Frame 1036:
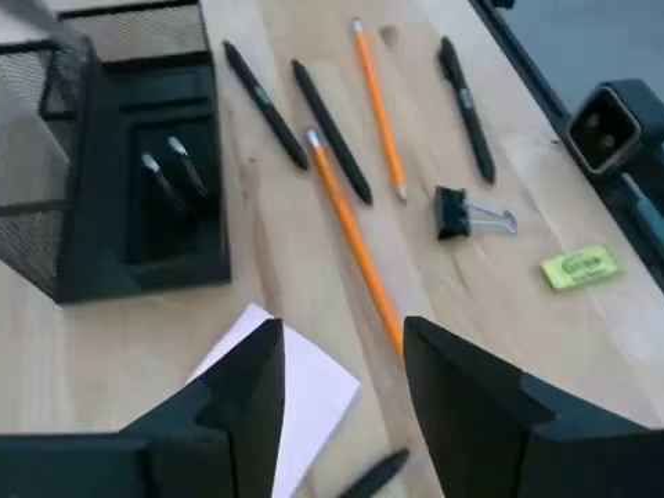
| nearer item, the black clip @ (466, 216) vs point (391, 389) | Point (391, 389). |
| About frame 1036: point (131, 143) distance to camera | 0.30 metres. |
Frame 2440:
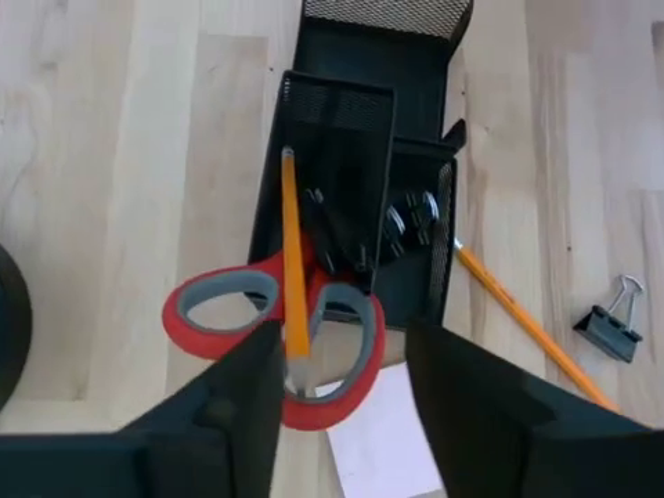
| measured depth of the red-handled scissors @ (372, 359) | 0.14 metres. |
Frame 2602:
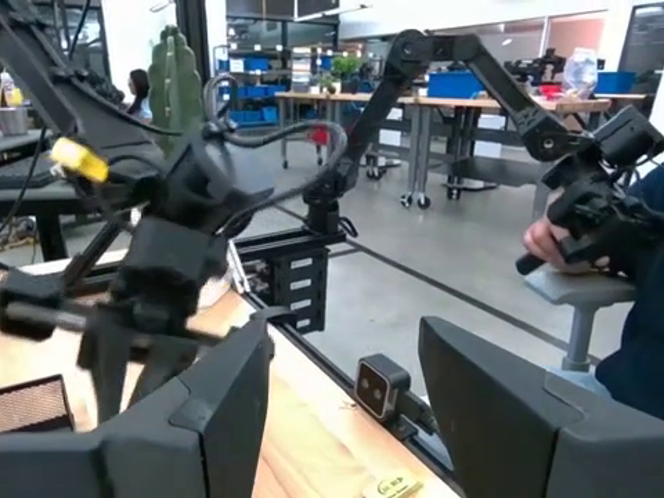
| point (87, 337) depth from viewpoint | 0.27 metres. |
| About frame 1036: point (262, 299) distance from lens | 0.26 metres. |
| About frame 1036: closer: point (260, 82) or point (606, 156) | Point (606, 156). |
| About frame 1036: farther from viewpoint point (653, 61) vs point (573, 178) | Point (653, 61). |
